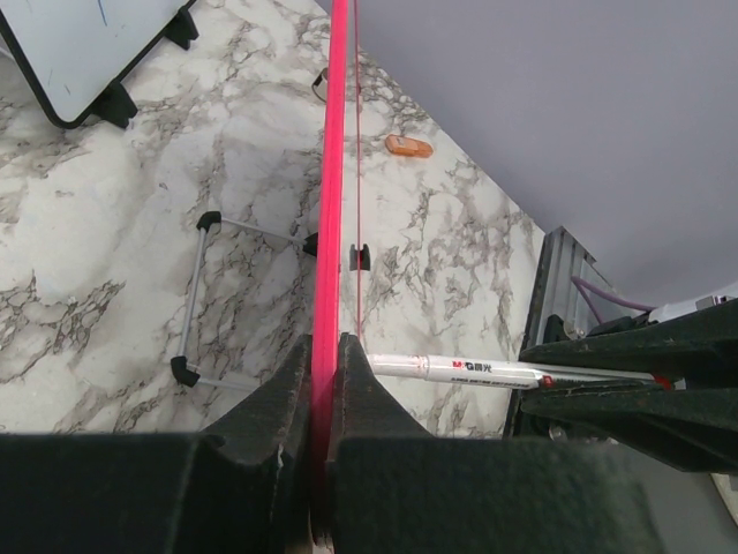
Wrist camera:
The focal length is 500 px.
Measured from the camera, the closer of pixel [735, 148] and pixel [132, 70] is pixel [132, 70].
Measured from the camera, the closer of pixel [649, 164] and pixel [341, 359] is pixel [341, 359].
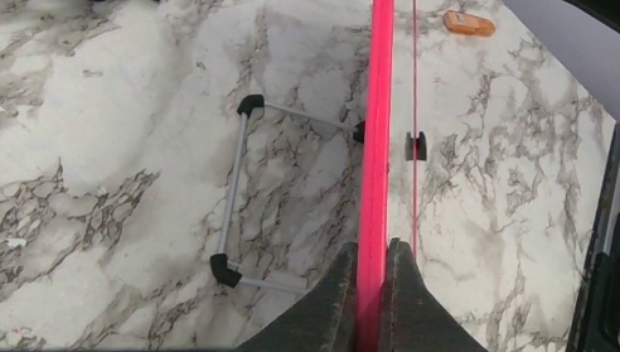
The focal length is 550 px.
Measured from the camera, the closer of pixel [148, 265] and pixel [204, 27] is pixel [148, 265].
